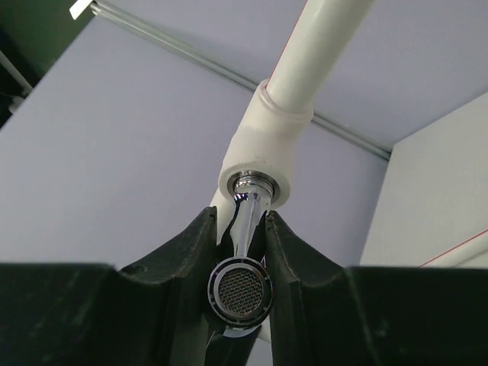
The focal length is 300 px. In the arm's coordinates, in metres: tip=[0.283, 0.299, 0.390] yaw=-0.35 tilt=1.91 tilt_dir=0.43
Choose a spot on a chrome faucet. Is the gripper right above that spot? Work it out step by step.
Chrome faucet: at (242, 288)
Where the gripper would land: right of the image
Gap right in the image ≈ -0.014 m
Gap up in the image ≈ -0.049 m
Image right, in the arm's axes = (cos(yaw), sin(yaw)) = (cos(-0.35), sin(-0.35)) = (0.939, -0.343)
Image up, in the arm's axes = (-sin(yaw), cos(yaw)) = (0.343, 0.939)
Move = gap right · image right + gap up · image up = -0.014 · (0.939, -0.343) + (-0.049) · (0.343, 0.939) = (-0.030, -0.041) m
New position = tip + move = (0.283, 0.299) + (-0.030, -0.041) = (0.253, 0.258) m
Length of the move = √((-0.030)² + (-0.041)²) = 0.051 m
Lined up (within 0.02 m)? 0.051 ≥ 0.02, so no
